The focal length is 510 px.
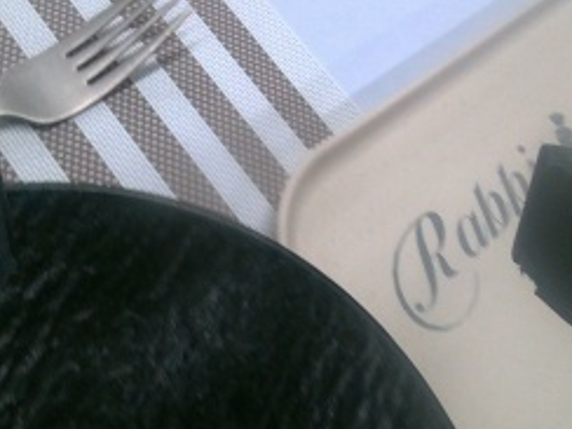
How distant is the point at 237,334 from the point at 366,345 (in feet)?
0.106

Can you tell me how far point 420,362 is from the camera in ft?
0.505

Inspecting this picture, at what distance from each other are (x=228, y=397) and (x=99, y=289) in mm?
41

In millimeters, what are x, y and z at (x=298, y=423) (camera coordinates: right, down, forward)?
(3, 51, 125)

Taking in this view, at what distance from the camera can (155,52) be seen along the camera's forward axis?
0.532ft

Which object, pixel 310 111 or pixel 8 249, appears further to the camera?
pixel 310 111

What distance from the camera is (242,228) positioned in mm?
128

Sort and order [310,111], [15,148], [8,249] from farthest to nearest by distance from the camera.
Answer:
[310,111] > [15,148] > [8,249]

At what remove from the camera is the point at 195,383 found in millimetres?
121

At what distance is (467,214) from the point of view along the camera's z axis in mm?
174

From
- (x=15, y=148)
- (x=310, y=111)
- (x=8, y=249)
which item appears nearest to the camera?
(x=8, y=249)

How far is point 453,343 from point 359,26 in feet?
0.375

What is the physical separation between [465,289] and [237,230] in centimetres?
8.0

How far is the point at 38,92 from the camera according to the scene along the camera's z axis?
0.145 m

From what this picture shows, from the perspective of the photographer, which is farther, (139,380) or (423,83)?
(423,83)

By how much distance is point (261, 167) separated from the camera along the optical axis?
0.161 metres

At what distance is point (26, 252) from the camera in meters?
0.115

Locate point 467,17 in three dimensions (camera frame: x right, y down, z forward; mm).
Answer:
(70, -77, 205)

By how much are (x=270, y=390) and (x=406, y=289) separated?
0.057m

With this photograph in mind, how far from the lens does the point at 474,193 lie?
177mm

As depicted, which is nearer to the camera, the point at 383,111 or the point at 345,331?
the point at 345,331

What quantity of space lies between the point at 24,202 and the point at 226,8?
0.101 metres

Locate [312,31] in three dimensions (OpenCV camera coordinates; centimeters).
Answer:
(0.9, -6.5, 18.3)
